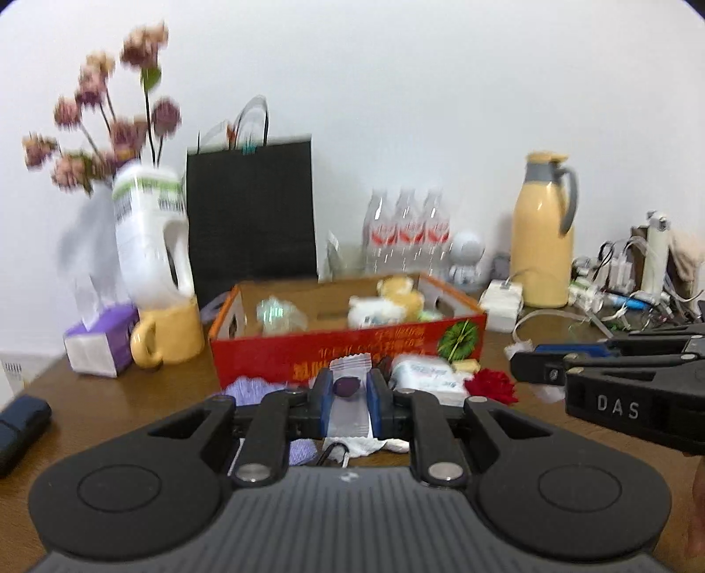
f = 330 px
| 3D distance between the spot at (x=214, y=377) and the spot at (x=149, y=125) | 44.9 centimetres |
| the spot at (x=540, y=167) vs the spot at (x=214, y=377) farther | the spot at (x=540, y=167) |
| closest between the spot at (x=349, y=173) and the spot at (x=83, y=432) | the spot at (x=83, y=432) |
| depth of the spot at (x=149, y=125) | 44.7 centimetres |
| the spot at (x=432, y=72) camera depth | 63.3 centimetres |
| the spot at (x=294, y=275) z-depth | 62.1 centimetres |
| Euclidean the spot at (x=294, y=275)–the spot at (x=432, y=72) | 57.4 centimetres |
